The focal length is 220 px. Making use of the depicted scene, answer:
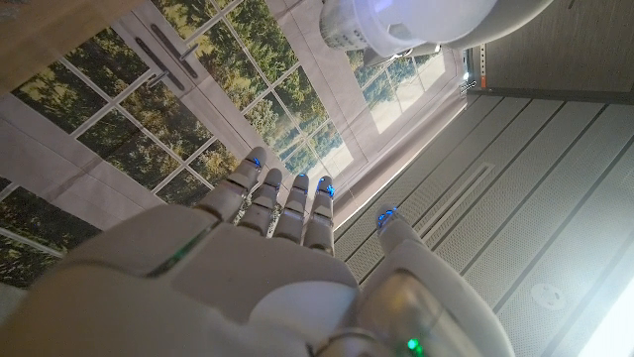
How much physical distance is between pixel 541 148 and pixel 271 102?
1.791m

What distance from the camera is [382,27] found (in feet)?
0.329

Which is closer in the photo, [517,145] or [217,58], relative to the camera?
[217,58]

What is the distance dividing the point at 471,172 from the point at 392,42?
1.821 m

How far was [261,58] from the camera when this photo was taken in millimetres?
632

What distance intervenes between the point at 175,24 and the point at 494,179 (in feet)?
5.910

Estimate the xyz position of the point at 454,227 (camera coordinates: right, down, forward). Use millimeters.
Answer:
(839, 239, 1397)

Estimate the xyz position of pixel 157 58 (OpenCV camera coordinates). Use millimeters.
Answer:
(-394, -285, 533)

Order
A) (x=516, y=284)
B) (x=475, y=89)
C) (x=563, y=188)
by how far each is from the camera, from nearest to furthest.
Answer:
(x=516, y=284) → (x=563, y=188) → (x=475, y=89)

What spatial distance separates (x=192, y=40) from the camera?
21.69 inches

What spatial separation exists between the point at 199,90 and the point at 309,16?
14.57 inches

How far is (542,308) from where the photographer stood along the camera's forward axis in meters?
0.995

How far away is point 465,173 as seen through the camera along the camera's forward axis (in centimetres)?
160.9

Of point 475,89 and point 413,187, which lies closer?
point 413,187

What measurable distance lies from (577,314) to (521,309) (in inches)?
7.03

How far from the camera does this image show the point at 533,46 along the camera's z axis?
159.4 cm

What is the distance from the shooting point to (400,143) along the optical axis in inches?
38.63

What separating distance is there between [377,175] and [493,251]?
83.6 centimetres

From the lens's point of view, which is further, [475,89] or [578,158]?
[475,89]

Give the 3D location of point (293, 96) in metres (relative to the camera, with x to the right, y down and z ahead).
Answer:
(-0.087, -0.266, 0.711)

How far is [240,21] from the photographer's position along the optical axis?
22.88 inches

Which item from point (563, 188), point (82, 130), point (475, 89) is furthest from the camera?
point (475, 89)

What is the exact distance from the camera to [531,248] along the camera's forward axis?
1.154 m
